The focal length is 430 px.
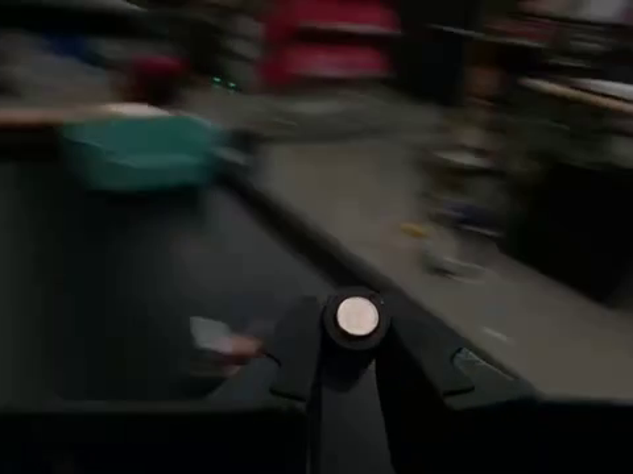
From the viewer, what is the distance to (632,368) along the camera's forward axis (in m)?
1.69

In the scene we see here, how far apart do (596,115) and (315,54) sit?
78.38 inches

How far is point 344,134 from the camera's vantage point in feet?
12.20

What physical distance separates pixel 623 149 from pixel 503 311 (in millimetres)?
1033

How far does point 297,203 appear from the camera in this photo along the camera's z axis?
241.1cm

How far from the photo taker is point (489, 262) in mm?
2221

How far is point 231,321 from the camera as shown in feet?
1.06

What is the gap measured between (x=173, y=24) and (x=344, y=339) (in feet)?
15.04

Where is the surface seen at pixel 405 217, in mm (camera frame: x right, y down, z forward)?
(503, -108, 2469)

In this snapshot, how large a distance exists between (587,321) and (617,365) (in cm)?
24.7

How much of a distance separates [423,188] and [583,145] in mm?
949

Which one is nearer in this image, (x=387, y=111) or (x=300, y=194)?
(x=300, y=194)

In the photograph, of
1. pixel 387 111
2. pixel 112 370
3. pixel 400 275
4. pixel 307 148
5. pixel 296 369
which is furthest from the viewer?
pixel 387 111

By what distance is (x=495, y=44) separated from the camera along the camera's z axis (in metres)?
2.66

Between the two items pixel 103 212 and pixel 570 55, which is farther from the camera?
pixel 570 55

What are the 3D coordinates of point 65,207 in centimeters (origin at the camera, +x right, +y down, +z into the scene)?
(-25.2, -3.0, 41.6)

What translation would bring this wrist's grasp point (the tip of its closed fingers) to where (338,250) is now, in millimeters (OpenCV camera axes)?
(14, -6, 295)

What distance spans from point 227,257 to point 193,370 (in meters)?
0.14

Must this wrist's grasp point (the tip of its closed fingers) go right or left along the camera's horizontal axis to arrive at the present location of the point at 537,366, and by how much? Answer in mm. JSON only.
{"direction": "right", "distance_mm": 805}

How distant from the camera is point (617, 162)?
2.03m

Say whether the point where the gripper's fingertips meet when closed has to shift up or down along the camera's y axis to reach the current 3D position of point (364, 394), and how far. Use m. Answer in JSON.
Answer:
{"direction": "down", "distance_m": 0.086}

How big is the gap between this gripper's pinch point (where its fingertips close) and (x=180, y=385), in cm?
19.4

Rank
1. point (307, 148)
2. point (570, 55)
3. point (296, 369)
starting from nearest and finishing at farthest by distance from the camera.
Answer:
point (296, 369) → point (570, 55) → point (307, 148)

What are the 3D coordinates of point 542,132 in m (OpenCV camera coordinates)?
(1.234, -0.573, 2.387)

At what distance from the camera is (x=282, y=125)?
3379 millimetres

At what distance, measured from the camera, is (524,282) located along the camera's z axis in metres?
2.11

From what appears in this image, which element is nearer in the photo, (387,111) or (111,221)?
(111,221)
